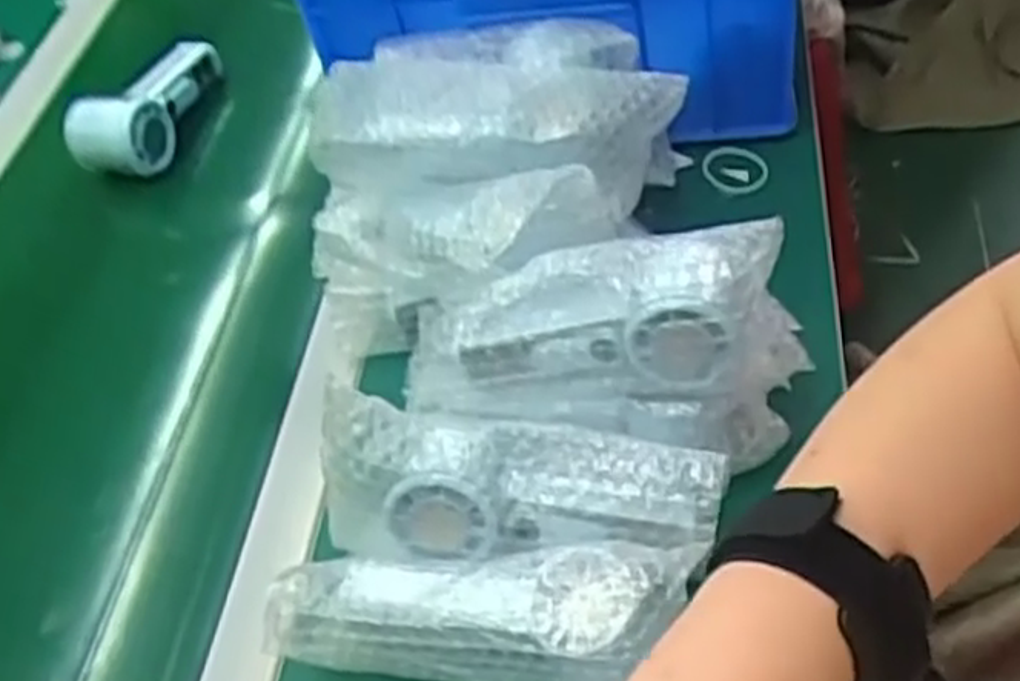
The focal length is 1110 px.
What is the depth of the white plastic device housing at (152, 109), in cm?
86.7
